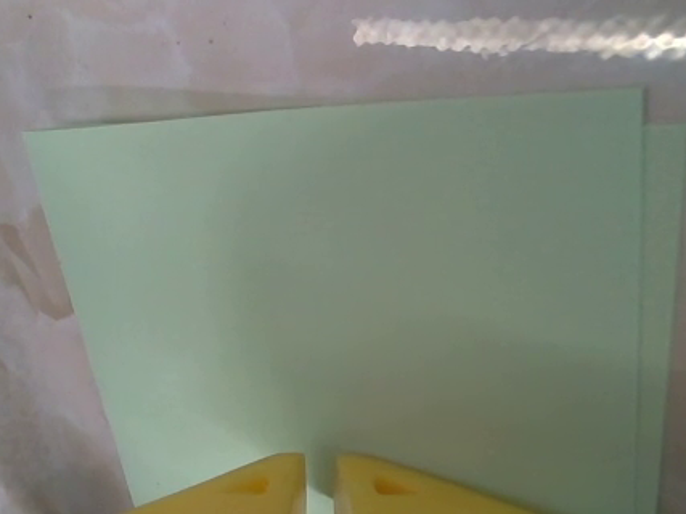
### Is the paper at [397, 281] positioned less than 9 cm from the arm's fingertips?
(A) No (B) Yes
(B) Yes

